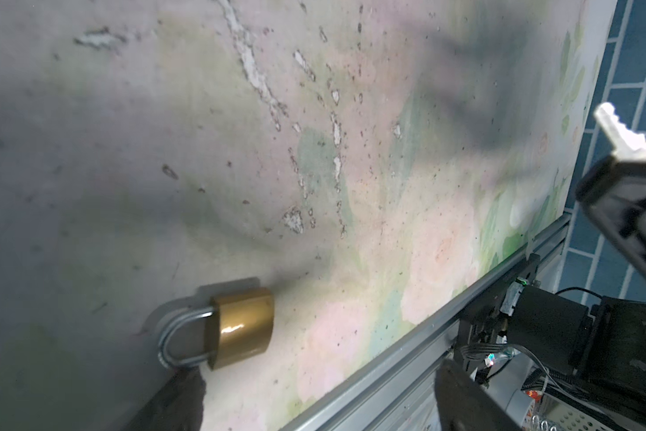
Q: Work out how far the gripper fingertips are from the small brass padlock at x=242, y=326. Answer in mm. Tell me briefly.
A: 27 millimetres from the fingertips.
